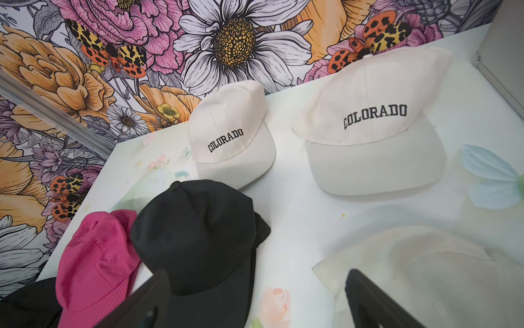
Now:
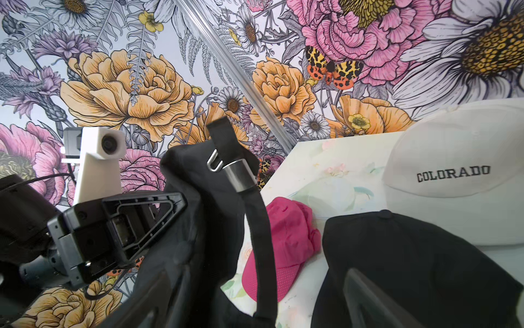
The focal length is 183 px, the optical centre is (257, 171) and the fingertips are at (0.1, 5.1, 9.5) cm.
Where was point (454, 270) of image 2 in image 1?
[219, 207]
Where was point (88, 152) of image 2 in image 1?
out of view
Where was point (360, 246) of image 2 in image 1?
[156, 224]
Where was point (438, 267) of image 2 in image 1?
[209, 211]
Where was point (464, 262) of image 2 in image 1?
[223, 200]
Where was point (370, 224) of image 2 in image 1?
[164, 199]
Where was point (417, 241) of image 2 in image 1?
[196, 197]
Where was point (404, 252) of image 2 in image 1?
[187, 211]
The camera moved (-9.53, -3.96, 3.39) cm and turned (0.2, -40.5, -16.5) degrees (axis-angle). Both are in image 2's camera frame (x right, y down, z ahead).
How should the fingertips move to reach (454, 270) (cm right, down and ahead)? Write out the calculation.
In image 1: (219, 207)
Lens distortion: small
Corrected for the turn = (219, 207) rotated by (-0.2, 40.5, 16.5) degrees = (345, 218)
Disparity in x = 345 - 454 = -109 px
Pixels from centre = 345 - 257 = 88 px
Depth = (focal length * move right - pixels from centre * move ahead) / disparity = (183 * (-9.53) - 88 * 3.39) / (-109) = (-1743.99 - 298.32) / (-109) = -2042.31 / (-109) = 18.7 cm
Right of the camera ~ 20.2 cm
Down from the camera ~ 9.4 cm
From the fingertips = (right, down, depth) - fingertips = (20.2, 9.4, 18.7) - (0.1, 5.1, 9.5) = (20.1, 4.3, 9.2) cm
Is that point where the fingertips would close? no
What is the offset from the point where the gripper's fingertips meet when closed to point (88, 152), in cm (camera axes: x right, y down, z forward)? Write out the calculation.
In image 1: out of view, so can't triangulate
Depth ~ 19.4 cm
Right of the camera = (x - centre x) * depth / focal length = (88 - 257) * 19.4 / 183 = -17.9 cm
Down from the camera = (y - centre y) * depth / focal length = (152 - 171) * 19.4 / 183 = -2.0 cm
From the fingertips = (right, down, depth) - fingertips = (-17.9, -2.0, 19.4) - (0.1, 5.1, 9.5) = (-18.0, -7.1, 9.9) cm
Is that point where the fingertips would close? no
